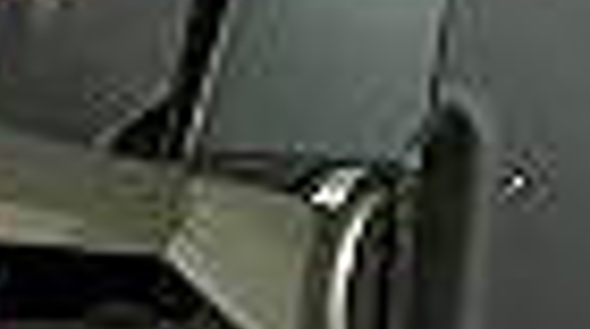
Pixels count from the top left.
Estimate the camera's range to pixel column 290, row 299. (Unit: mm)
347 millimetres
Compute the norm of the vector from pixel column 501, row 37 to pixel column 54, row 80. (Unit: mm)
333 millimetres
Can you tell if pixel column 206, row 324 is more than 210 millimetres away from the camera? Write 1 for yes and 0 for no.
1
